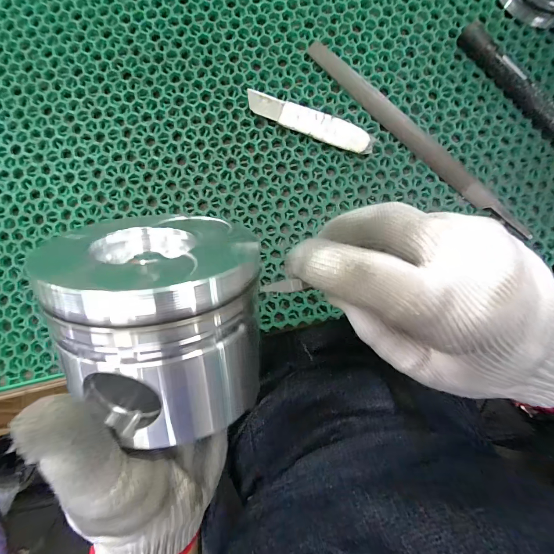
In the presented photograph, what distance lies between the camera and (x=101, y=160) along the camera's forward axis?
0.833 feet

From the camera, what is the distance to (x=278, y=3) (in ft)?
0.876

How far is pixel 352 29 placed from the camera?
0.872ft

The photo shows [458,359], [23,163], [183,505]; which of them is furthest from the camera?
[23,163]

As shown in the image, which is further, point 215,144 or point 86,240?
point 215,144

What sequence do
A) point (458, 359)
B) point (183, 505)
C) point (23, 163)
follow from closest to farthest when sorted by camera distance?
point (458, 359)
point (183, 505)
point (23, 163)

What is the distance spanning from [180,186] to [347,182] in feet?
0.467

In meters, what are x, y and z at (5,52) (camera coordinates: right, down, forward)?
(-0.234, -0.194, 0.259)

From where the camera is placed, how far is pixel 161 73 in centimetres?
26.1

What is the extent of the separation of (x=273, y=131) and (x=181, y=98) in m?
0.084

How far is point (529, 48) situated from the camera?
0.267 metres

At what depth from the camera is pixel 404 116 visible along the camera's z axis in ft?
0.849

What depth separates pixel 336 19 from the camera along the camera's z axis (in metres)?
0.266

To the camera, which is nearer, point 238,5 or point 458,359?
point 458,359

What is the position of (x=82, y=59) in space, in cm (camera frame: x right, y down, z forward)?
(-16.7, -18.7, 25.9)

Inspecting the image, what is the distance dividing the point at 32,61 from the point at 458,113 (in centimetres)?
37.1

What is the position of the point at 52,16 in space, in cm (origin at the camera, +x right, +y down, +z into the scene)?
(-19.4, -22.6, 26.1)

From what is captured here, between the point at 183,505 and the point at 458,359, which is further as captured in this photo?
the point at 183,505

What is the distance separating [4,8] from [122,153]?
16.8 cm

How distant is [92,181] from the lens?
0.252 metres

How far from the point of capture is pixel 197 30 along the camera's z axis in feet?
0.864

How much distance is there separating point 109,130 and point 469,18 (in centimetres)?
33.0

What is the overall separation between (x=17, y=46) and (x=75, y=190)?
0.458ft
